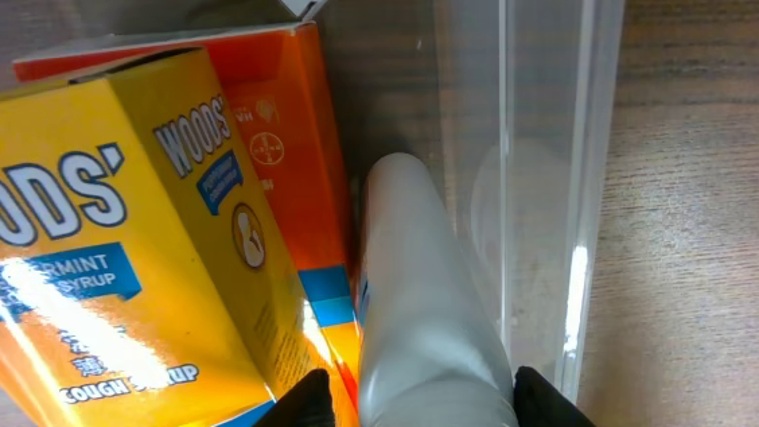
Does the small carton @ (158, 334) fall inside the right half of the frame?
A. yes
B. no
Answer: B. no
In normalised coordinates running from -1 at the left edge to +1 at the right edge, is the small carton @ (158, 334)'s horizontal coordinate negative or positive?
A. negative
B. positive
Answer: A. negative
